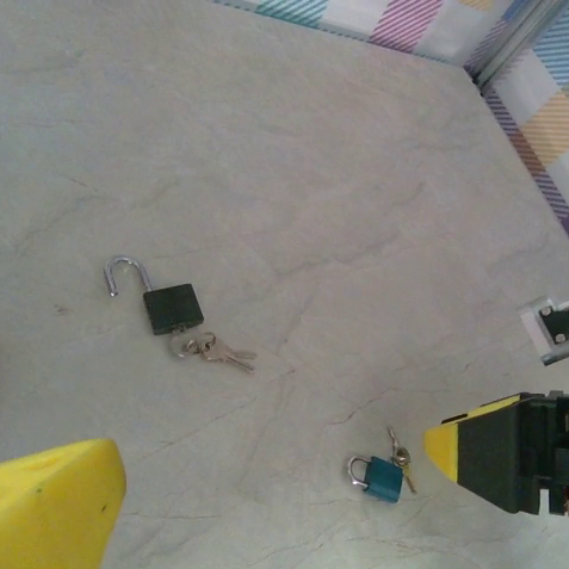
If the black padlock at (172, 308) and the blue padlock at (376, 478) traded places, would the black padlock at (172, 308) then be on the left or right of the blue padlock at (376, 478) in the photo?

right

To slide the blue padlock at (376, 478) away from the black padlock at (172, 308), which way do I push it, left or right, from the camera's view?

right

